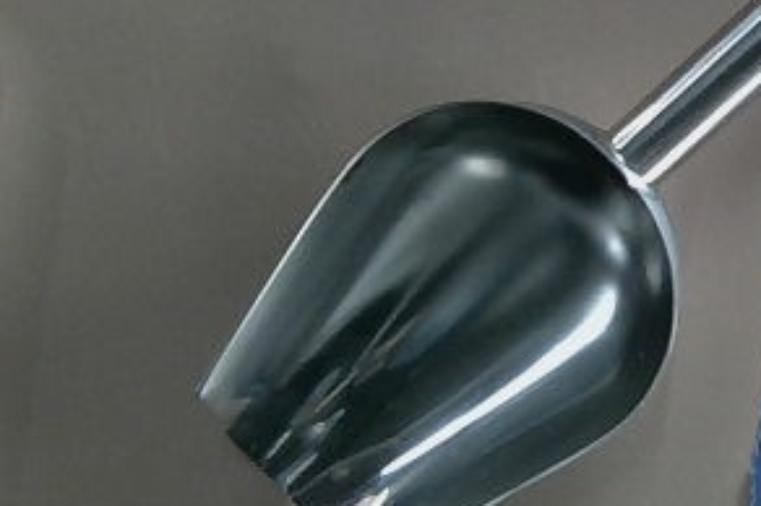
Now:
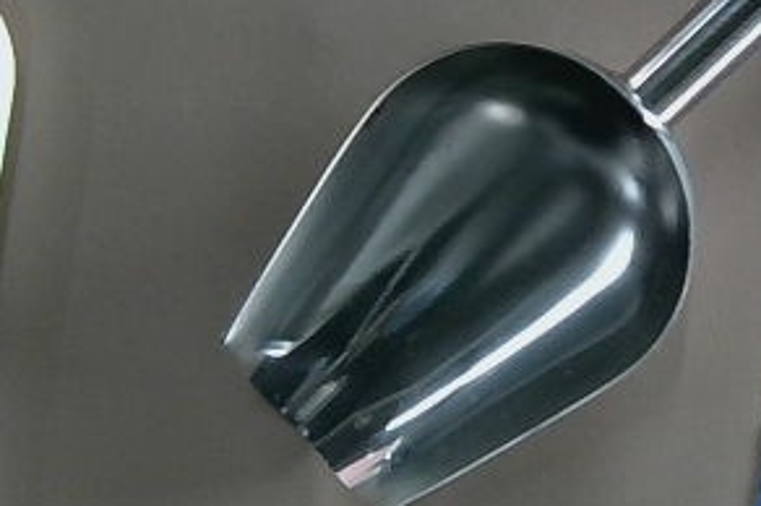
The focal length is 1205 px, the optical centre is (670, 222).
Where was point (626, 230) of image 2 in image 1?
[610, 288]
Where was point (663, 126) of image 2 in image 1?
[647, 187]
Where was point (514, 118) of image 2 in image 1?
[497, 172]
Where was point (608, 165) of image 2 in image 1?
[593, 221]
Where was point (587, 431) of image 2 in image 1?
[569, 484]
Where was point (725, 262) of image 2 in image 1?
[711, 314]
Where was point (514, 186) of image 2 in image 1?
[496, 242]
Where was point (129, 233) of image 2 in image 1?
[102, 278]
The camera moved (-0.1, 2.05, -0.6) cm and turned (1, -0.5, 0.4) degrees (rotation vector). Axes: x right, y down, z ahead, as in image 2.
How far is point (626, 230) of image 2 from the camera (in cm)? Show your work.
In image 1: (610, 288)
Lens distortion: small
Corrected for the turn = (610, 288) rotated by (-1, 0.5, -0.4) degrees = (621, 309)
Disparity in y = 309 − 230 = 79 px
Pixels from centre = 309 − 222 = 87 px
Depth = (focal length × move down − pixels from centre × move ahead) / disparity = (1205 × 2.05 − 87 × (-0.6)) / 79 = (2470.25 − (-52.2)) / 79 = 2522.45 / 79 = 31.9 cm
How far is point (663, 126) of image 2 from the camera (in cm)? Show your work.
In image 1: (647, 187)
Lens distortion: small
Corrected for the turn = (647, 187) rotated by (-1, 0.5, -0.4) degrees = (657, 208)
Disparity in y = 208 − 126 = 82 px
Pixels from centre = 208 − 222 = -14 px
Depth = (focal length × move down − pixels from centre × move ahead) / disparity = (1205 × 2.05 − (-14) × (-0.6)) / 82 = (2470.25 − 8.4) / 82 = 2461.85 / 82 = 30.0 cm
